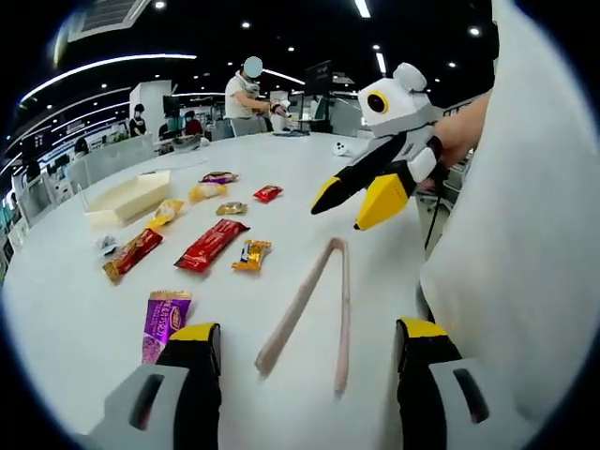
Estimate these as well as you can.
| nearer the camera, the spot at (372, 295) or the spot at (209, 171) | the spot at (372, 295) |
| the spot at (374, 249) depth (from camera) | 20.2 cm |
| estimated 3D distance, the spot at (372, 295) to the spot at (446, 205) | 262.3 cm |
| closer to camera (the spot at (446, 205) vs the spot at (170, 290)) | the spot at (170, 290) |
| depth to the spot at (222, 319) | 12.4 cm |
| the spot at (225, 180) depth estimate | 36.5 cm |
